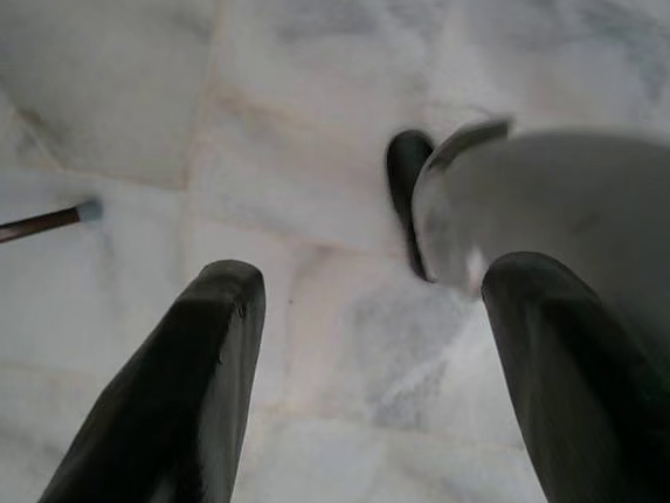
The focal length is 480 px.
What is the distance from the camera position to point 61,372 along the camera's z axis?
26.61 inches

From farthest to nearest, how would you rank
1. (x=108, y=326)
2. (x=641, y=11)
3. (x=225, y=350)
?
(x=108, y=326)
(x=641, y=11)
(x=225, y=350)

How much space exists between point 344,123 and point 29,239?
0.45 m

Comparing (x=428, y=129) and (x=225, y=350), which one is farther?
(x=428, y=129)

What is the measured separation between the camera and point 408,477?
690mm

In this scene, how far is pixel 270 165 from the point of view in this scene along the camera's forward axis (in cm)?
60.8

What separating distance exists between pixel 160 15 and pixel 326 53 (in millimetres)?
209

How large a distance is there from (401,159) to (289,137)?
5.68 inches

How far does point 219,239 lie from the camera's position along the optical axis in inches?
24.73

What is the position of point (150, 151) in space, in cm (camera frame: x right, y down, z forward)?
(-23.7, -12.8, 61.0)

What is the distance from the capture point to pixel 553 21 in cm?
56.2

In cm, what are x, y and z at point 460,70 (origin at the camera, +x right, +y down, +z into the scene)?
(15.3, -22.2, 57.7)

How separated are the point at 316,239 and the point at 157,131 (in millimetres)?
244

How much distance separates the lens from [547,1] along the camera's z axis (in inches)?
21.98

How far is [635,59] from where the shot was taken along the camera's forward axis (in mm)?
568

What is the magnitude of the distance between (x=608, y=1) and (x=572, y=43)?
61 mm

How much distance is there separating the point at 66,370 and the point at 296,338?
0.33 meters

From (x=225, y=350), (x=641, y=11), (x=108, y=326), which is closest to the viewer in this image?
(x=225, y=350)

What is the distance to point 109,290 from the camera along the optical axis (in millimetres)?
648

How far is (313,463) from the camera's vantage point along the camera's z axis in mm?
690

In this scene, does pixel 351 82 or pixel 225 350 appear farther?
pixel 351 82

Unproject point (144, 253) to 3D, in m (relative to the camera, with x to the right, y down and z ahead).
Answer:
(-0.254, 0.002, 0.635)
